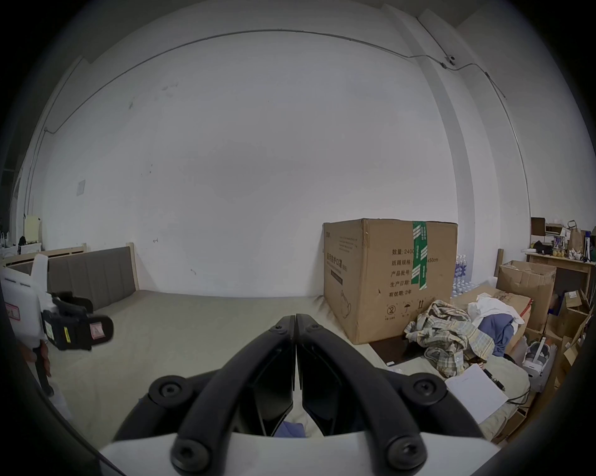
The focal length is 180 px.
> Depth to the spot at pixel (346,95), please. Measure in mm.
1135 mm
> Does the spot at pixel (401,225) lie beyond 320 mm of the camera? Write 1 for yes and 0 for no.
1
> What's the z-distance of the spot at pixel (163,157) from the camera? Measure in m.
1.050 m
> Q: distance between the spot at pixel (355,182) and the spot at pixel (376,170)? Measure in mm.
206 mm
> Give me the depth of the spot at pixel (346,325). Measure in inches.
28.1 in
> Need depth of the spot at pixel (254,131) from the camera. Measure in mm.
1105 mm
